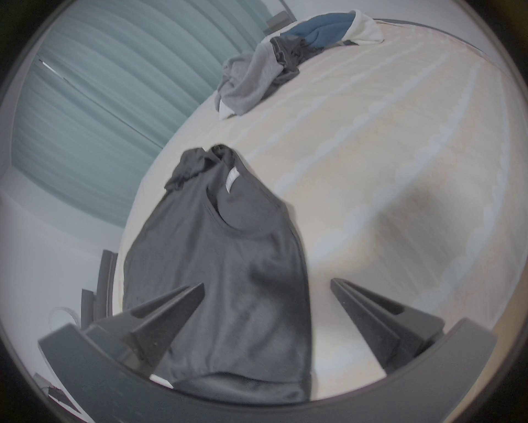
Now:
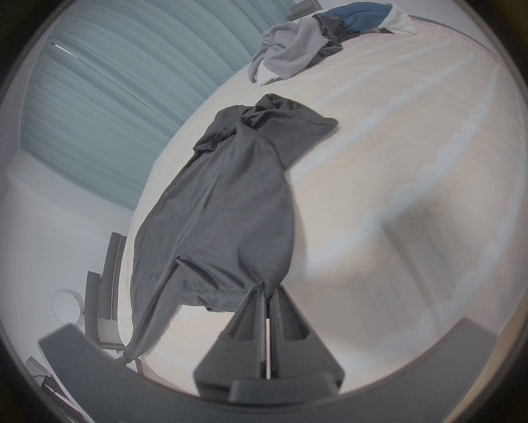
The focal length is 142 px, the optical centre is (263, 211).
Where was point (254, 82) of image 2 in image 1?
[218, 114]
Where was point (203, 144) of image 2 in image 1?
[171, 184]
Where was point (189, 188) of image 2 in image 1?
[162, 227]
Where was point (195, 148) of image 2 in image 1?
[165, 187]
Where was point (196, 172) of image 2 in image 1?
[167, 212]
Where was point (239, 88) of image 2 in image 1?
[209, 116]
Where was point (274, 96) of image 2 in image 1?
[220, 146]
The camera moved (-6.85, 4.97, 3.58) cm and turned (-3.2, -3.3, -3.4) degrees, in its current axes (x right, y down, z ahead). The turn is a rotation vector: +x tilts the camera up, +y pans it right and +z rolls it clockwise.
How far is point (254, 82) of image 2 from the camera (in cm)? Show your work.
Same point in image 1: (218, 114)
Lens distortion: too large to triangulate
Depth by eye ≈ 34.4 cm
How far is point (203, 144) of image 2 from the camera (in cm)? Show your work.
Same point in image 1: (171, 184)
Lens distortion: too large to triangulate
Depth by eye ≈ 26.1 cm
